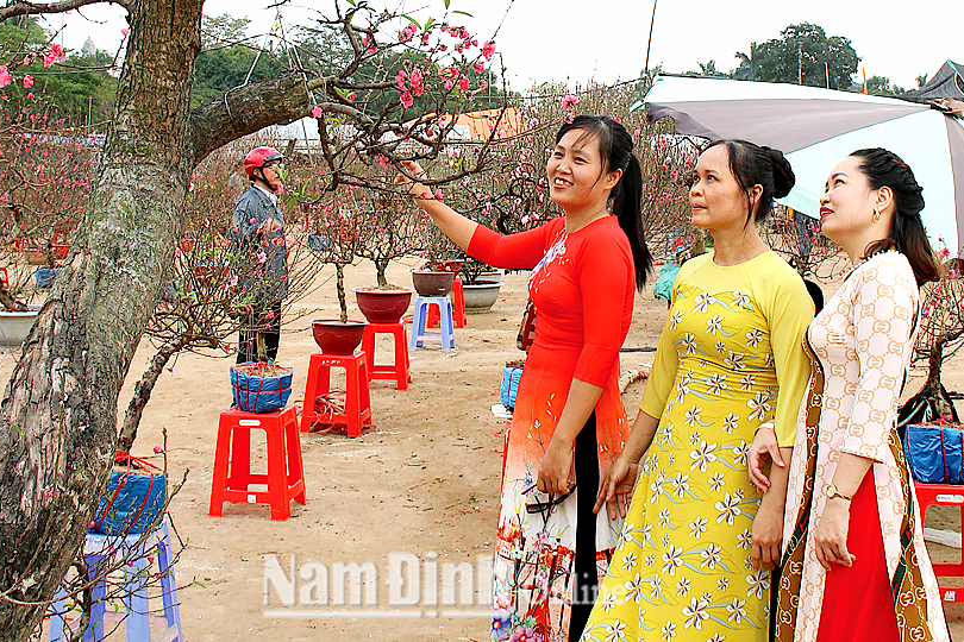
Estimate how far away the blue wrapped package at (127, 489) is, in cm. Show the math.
Edge pixels: (140, 459), (111, 536)
Real size ≈ 24.0 cm
Size in pixels = √((140 - 111)² + (536 - 459)²) = 82 px
Focal length ≈ 930 px
Distance from the camera = focal length · real size / size in pixels = 930 · 24.0 / 82 = 272.2 cm
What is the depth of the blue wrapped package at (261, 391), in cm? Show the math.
Edge pixels: (230, 379), (291, 379)
Real size ≈ 29.8 cm
Size in pixels = 291 - 230 = 61 px
Distance from the camera = focal length · real size / size in pixels = 930 · 29.8 / 61 = 454.3 cm
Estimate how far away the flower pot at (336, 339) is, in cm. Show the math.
Edge pixels: (312, 333), (362, 338)
Real size ≈ 31.7 cm
Size in pixels = √((362 - 312)² + (338 - 333)²) = 50 px
Distance from the camera = focal length · real size / size in pixels = 930 · 31.7 / 50 = 589.6 cm
